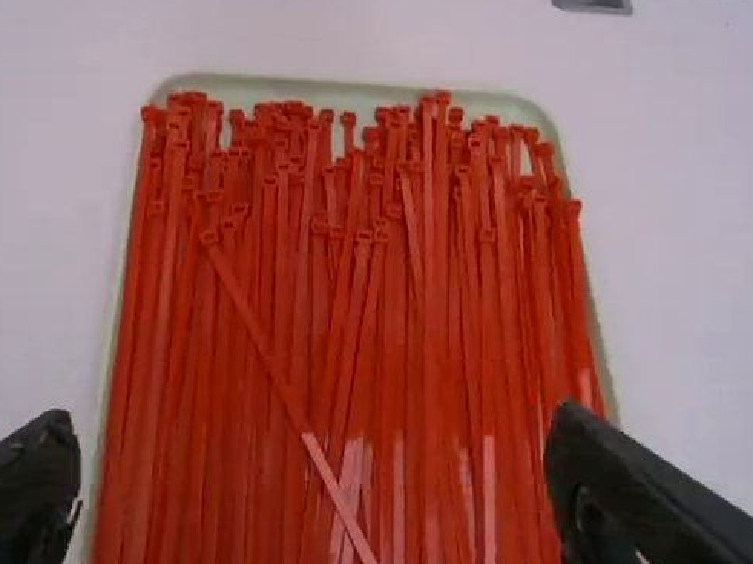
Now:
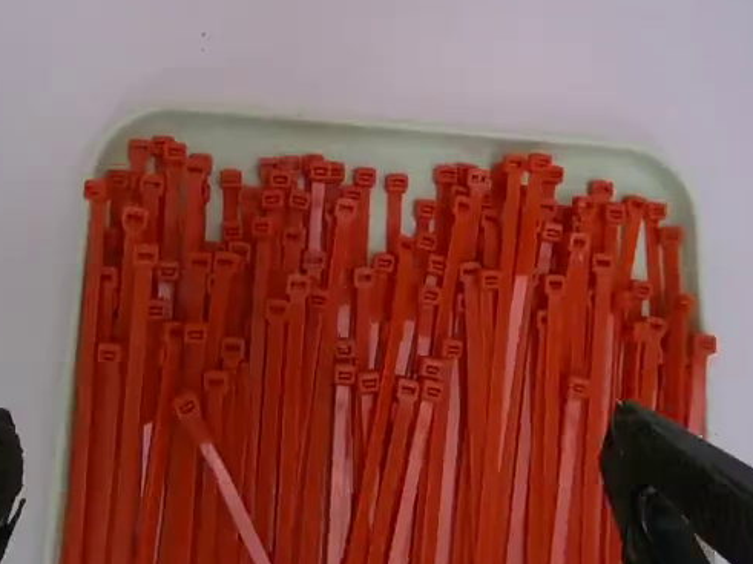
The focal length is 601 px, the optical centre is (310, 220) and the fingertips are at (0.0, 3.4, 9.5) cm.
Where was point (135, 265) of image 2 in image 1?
[174, 152]
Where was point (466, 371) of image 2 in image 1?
[406, 225]
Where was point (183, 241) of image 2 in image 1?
[205, 146]
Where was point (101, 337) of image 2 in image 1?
[150, 198]
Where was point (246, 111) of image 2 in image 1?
[246, 74]
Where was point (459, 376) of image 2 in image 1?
[401, 230]
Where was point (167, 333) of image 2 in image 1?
[195, 196]
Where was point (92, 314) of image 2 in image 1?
[144, 186]
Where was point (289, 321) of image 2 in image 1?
[278, 188]
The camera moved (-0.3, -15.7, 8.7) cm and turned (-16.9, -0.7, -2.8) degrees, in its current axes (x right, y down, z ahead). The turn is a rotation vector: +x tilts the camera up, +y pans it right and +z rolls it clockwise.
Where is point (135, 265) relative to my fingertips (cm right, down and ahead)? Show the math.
Same point in image 1: (174, 152)
Lens distortion: small
Without the rotation = (174, 152) rotated by (16.9, 0.7, 2.8) degrees = (179, -46)
Shift in y = -46 - 265 = -311 px
Pixels from centre = -46 - 220 = -266 px
Depth = (focal length · move down - pixels from centre · move ahead) / shift = (601 · (-15.7) - (-266) · 8.7) / (-311) = (-9435.7 - (-2314.2)) / (-311) = -7121.5 / (-311) = 22.9 cm
Right of the camera = (x - centre x) · depth / focal length = (135 - 310) · 22.9 / 601 = -6.7 cm
Down from the camera = (y - centre y) · depth / focal length = (265 - 220) · 22.9 / 601 = 1.7 cm
Offset = (right, down, depth) - fingertips = (-6.7, 1.7, 22.9) - (0.0, 3.4, 9.5) = (-6.7, -1.7, 13.4) cm
Between the fingers? no
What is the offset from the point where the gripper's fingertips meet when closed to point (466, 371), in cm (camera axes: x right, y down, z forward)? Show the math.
Same point in image 1: (406, 225)
Lens distortion: small
Without the rotation = (406, 225) rotated by (16.9, 0.7, 2.8) degrees = (422, 48)
Shift in y = 48 - 371 = -323 px
Pixels from centre = 48 - 220 = -172 px
Depth = (focal length · move down - pixels from centre · move ahead) / shift = (601 · (-15.7) - (-172) · 8.7) / (-323) = (-9435.7 - (-1496.4)) / (-323) = -7939.3 / (-323) = 24.6 cm
Right of the camera = (x - centre x) · depth / focal length = (466 - 310) · 24.6 / 601 = 6.4 cm
Down from the camera = (y - centre y) · depth / focal length = (371 - 220) · 24.6 / 601 = 6.2 cm
Offset = (right, down, depth) - fingertips = (6.4, 6.2, 24.6) - (0.0, 3.4, 9.5) = (6.4, 2.8, 15.1) cm
Between the fingers? no
